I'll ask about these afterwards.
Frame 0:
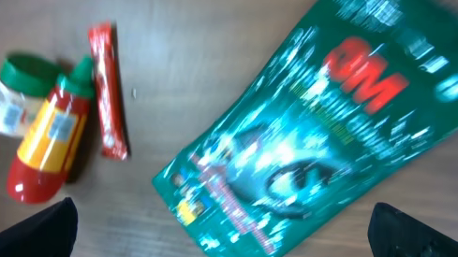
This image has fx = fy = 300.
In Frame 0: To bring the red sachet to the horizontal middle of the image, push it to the right.
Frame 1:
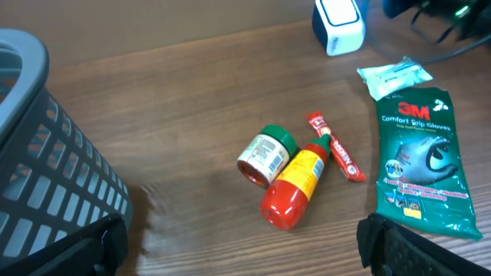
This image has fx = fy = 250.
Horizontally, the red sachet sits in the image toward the right.
